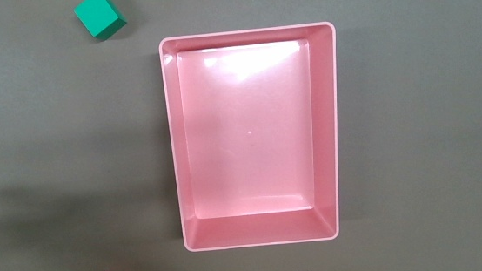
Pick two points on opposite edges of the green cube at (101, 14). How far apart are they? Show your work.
Real span ≈ 5.2 cm
Endpoints: (86, 27), (113, 5)
Apparent span = √((113 − 86)² + (27 − 5)²) = 35 px
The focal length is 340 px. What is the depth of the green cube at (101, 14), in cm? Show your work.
Depth = focal length × real span / apparent span = 340 × 5.2 / 35 = 50.5 cm
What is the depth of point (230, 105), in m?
0.574
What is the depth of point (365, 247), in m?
0.634
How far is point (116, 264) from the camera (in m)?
0.648
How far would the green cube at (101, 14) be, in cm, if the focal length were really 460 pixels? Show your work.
Depth = focal length × real span / apparent span = 460 × 5.2 / 35 = 68.3 cm
